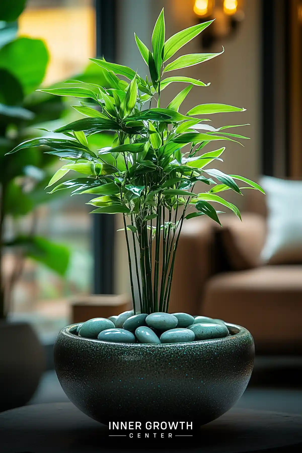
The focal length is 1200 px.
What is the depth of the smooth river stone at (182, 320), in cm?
172.2
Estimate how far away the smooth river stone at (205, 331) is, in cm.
167.1
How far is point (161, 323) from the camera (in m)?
1.673
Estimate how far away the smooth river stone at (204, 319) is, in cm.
173.5
